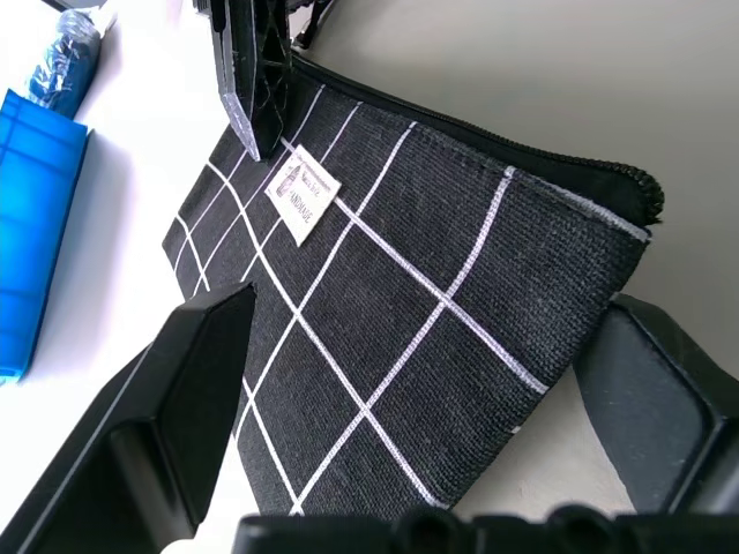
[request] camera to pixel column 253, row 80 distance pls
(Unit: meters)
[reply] 0.18 meters
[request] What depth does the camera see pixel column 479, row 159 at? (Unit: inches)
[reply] 4 inches
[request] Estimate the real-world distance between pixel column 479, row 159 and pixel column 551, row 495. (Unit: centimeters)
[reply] 8 centimeters
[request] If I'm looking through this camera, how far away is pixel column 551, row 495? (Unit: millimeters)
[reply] 101 millimeters
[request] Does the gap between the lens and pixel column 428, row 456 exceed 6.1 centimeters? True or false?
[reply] true
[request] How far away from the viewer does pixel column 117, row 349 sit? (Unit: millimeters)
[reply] 282 millimeters
